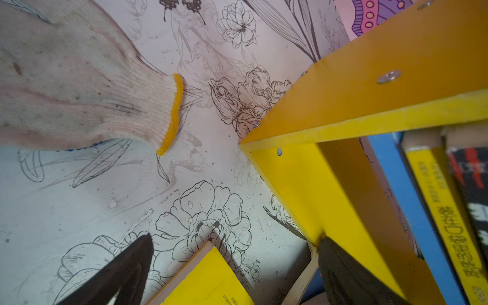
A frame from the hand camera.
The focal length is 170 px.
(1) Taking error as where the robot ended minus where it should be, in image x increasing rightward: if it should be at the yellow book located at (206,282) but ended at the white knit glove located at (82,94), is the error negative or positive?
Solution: negative
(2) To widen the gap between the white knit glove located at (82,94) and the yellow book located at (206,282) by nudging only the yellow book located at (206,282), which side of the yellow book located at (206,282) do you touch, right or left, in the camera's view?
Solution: left
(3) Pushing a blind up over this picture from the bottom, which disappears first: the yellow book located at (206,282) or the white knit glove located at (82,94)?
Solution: the yellow book
